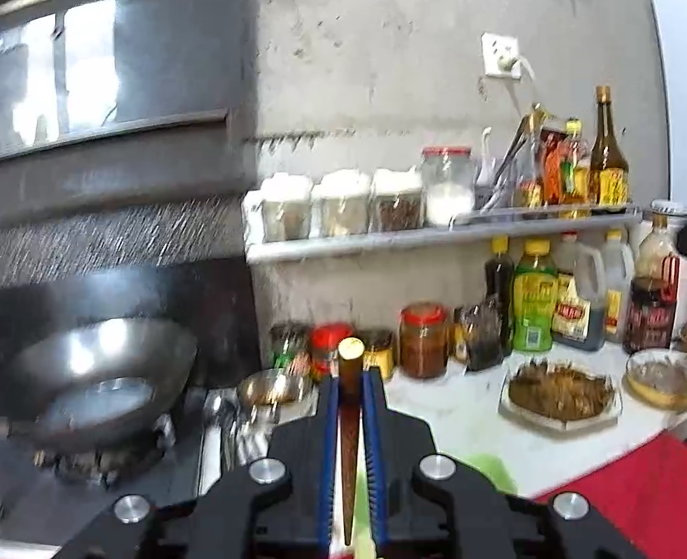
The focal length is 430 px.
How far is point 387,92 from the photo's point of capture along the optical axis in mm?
725

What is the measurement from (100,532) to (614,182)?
926 millimetres

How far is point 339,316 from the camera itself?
806mm

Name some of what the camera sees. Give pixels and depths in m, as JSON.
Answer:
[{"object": "red cloth", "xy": [661, 518], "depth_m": 0.350}]

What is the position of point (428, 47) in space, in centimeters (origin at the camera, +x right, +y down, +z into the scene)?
(16.0, -43.5, 71.7)

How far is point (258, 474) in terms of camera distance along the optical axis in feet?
0.252

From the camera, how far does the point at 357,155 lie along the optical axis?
743mm

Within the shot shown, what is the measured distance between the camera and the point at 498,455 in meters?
0.545

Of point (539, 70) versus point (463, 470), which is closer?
point (463, 470)

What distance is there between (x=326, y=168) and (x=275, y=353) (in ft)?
1.102

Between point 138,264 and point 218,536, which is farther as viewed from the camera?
point 138,264

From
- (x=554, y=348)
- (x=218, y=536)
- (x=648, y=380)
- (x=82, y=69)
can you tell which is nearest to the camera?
(x=218, y=536)

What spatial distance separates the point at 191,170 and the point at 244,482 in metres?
0.658

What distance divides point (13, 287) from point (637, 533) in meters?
1.052

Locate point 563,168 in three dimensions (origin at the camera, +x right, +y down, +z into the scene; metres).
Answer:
(0.428, -0.216, 0.743)

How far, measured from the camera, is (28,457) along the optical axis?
0.517 metres

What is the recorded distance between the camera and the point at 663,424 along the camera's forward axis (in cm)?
52.5

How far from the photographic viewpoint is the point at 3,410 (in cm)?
45.7
